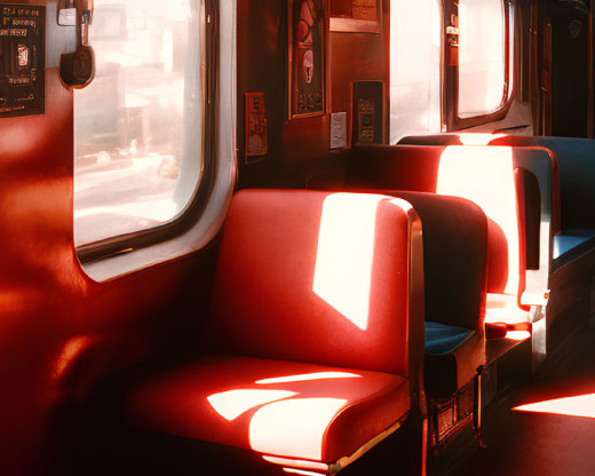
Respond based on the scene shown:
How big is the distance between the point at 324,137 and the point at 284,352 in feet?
4.05

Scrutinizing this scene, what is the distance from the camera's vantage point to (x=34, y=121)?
2.73 metres

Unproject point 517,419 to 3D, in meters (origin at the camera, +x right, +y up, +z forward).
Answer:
(0.93, -0.77, 4.40)

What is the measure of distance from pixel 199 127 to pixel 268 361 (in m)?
0.84

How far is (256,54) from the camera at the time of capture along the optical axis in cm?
372

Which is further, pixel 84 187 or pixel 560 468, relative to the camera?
pixel 560 468

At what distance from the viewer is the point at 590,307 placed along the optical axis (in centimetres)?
581

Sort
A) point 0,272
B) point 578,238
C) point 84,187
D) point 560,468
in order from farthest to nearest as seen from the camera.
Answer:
1. point 578,238
2. point 560,468
3. point 84,187
4. point 0,272

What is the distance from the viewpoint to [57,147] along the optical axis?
111 inches

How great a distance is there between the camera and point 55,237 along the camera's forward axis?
9.35ft

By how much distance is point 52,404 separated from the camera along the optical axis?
289 cm

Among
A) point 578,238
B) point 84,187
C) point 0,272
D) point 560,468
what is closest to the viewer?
point 0,272

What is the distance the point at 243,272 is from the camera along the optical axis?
339 cm

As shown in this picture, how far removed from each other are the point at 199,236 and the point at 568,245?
8.23 ft

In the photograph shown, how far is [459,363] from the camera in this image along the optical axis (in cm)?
350

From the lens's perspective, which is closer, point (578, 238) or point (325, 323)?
point (325, 323)

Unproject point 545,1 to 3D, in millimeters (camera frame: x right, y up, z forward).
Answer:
(1607, 1536, 6658)

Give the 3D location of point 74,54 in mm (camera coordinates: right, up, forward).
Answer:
(-586, 486, 2818)

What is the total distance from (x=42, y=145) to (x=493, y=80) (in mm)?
4162

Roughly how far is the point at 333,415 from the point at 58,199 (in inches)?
36.4

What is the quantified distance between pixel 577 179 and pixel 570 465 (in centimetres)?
234

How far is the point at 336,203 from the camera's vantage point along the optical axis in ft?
10.7

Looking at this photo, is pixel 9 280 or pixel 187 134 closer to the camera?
pixel 9 280
